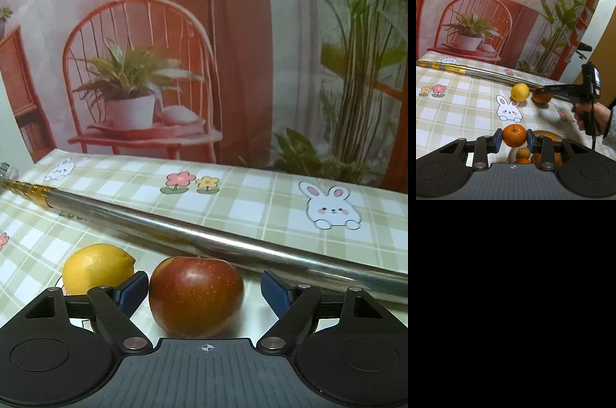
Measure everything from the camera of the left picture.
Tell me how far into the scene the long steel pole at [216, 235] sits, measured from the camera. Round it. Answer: Roughly 0.20 m.
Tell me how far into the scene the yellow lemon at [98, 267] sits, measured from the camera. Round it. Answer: Roughly 0.16 m.
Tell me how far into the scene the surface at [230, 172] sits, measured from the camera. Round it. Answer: Roughly 0.33 m.
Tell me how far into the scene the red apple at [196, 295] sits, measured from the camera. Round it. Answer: Roughly 0.12 m.
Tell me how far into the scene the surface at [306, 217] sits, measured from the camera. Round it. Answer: Roughly 0.24 m.
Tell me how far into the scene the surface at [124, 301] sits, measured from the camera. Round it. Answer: Roughly 0.10 m.
